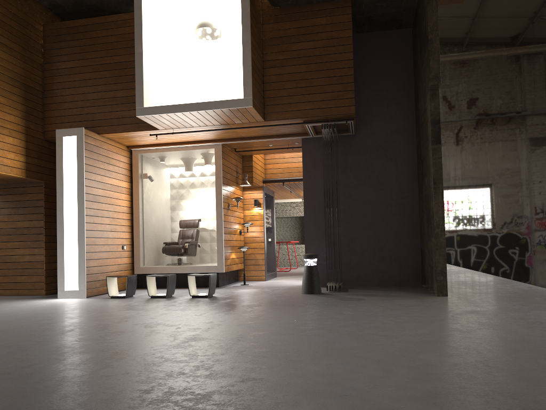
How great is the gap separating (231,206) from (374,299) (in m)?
4.30

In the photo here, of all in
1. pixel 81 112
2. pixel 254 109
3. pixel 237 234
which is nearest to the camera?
pixel 254 109

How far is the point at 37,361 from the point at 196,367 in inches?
51.8

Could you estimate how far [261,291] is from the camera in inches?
345

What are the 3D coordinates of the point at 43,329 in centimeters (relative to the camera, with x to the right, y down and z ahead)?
(-250, 110, 515)

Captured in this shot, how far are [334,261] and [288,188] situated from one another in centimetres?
579

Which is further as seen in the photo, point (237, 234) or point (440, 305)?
point (237, 234)

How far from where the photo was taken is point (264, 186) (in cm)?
1281

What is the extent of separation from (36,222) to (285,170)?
20.6 ft

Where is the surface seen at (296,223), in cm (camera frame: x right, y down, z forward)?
(99, -22, 2012)

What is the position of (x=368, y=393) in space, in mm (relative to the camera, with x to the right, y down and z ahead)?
(535, 922, 2641)

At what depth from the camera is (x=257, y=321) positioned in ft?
17.5

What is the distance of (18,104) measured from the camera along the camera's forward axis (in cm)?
861

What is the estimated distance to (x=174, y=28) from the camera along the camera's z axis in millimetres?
9306

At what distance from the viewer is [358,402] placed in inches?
98.6

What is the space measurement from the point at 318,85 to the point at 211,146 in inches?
109

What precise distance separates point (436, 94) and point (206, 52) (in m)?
4.68

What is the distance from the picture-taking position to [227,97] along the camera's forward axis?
939 cm

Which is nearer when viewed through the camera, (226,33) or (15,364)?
(15,364)

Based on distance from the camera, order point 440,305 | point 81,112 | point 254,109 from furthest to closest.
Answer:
point 81,112, point 254,109, point 440,305

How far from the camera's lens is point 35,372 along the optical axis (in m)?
3.32

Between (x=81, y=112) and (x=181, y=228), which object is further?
(x=181, y=228)

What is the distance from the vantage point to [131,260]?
10.2 m
